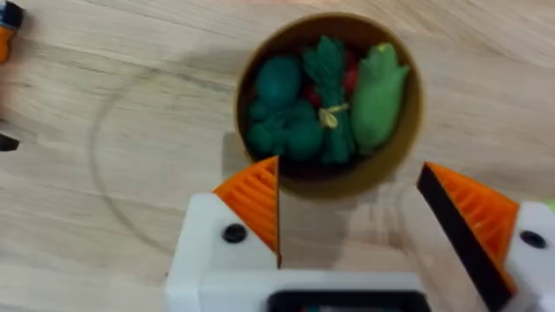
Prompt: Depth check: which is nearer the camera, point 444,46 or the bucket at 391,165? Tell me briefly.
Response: The bucket at 391,165, I think.

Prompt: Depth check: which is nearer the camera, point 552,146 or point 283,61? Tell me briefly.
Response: Point 283,61, I think.

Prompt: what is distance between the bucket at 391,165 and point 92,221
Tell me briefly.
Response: About 30.1 centimeters apart.

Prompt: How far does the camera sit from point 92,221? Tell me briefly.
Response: 33.1 centimeters, roughly.

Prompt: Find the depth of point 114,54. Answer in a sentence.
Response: That's 30.6 centimeters.

